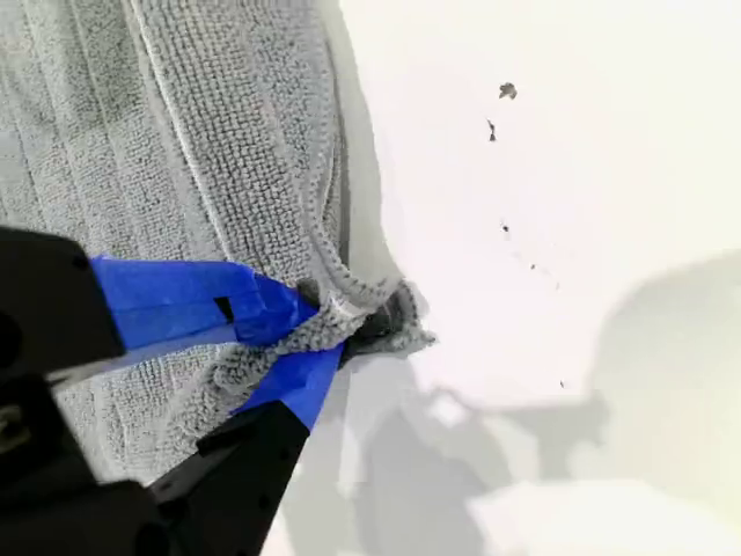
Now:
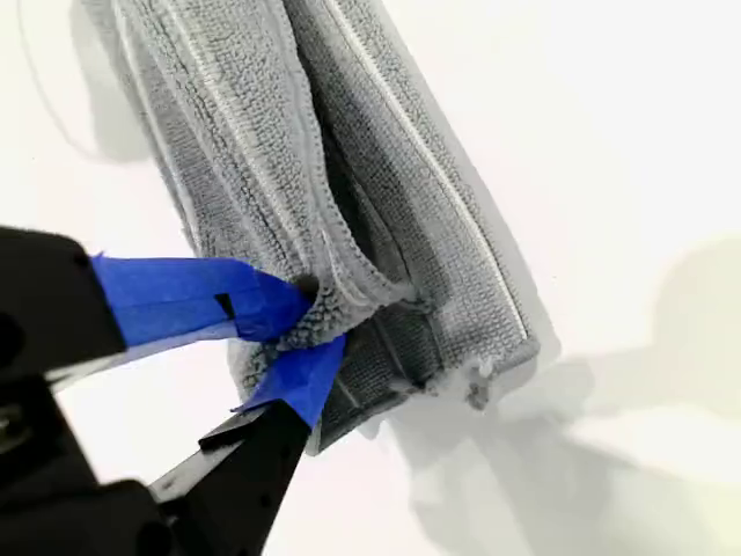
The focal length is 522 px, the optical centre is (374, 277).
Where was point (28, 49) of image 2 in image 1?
out of view
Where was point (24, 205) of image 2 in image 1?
out of view
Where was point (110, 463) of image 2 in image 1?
out of view
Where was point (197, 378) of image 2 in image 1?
out of view
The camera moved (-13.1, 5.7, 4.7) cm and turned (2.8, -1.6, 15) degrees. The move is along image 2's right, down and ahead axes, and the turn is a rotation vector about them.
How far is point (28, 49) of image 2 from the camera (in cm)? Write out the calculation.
Same point in image 1: out of view, so can't triangulate
Depth ≈ 22.2 cm
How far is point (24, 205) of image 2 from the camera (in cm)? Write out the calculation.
Same point in image 1: out of view, so can't triangulate
Depth ≈ 25.2 cm
